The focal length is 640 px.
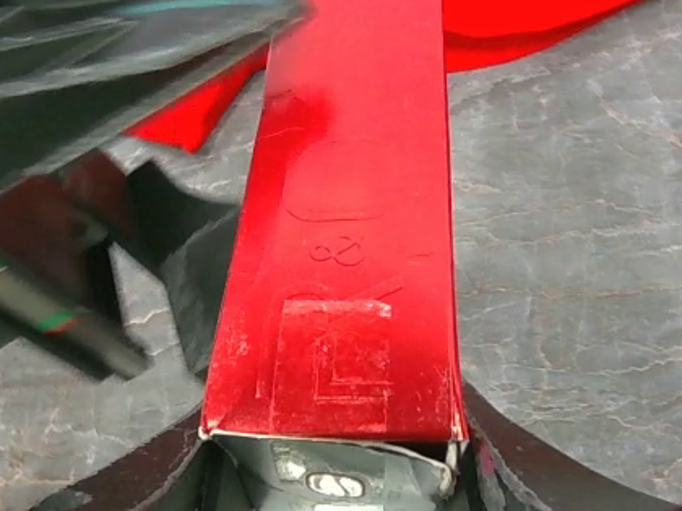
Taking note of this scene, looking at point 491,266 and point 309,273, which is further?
point 491,266

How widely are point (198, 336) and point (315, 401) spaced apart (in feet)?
0.322

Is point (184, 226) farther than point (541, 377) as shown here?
No

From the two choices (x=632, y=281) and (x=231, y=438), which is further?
(x=632, y=281)

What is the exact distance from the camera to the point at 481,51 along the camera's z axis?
35.8cm

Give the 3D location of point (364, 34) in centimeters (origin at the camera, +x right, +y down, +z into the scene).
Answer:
(0.5, -4.9, 14.3)

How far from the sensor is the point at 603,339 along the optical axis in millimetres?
279

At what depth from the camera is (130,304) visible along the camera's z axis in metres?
0.368

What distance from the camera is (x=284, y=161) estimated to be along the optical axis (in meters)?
0.126

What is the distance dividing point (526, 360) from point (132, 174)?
18.6cm

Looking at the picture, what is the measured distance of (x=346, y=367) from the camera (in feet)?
0.327

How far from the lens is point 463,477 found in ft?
0.344

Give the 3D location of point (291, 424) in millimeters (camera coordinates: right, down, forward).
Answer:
(-8, 26, 96)

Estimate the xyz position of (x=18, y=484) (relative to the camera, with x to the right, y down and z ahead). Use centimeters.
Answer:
(-17.6, 12.5, 34.0)

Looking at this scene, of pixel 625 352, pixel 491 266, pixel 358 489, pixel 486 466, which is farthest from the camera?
pixel 491 266

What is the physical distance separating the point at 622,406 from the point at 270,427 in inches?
8.56

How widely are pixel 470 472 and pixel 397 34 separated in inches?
3.69

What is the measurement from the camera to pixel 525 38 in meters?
0.352

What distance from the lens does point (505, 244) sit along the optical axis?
313 millimetres

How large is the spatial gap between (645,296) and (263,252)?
226 millimetres

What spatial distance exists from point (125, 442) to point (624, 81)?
0.322m

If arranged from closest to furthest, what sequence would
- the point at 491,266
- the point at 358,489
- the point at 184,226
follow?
the point at 358,489 → the point at 184,226 → the point at 491,266

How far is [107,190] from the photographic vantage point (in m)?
0.214
